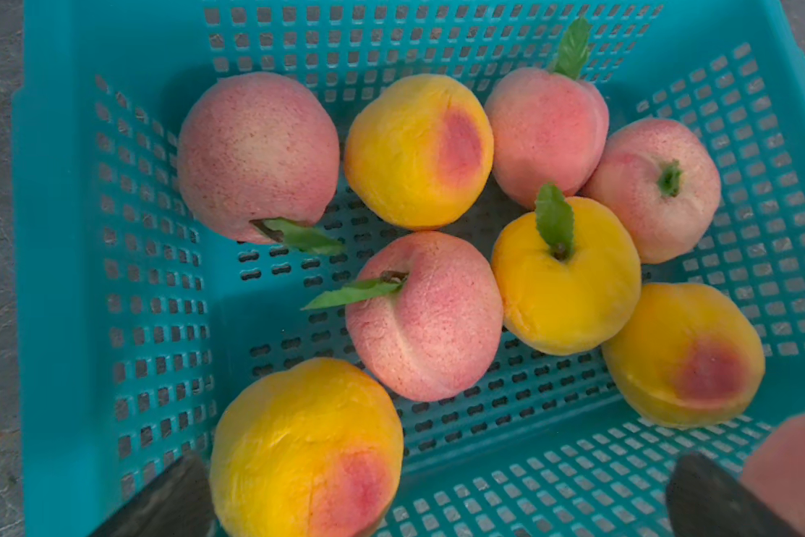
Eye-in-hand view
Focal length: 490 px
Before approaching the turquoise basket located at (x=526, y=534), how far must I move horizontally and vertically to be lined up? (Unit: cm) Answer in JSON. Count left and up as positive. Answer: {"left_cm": -3.7, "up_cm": -12.0}
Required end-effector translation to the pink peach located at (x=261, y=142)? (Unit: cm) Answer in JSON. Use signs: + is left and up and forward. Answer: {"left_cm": 7.1, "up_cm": 1.9, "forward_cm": 12.3}
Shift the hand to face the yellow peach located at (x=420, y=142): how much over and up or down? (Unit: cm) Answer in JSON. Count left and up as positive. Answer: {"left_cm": 0.8, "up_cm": 1.1}
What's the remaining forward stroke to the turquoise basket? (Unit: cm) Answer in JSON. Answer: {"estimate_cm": 6.0}
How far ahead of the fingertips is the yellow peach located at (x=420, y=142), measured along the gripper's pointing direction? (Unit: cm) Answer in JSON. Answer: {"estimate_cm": 14.5}
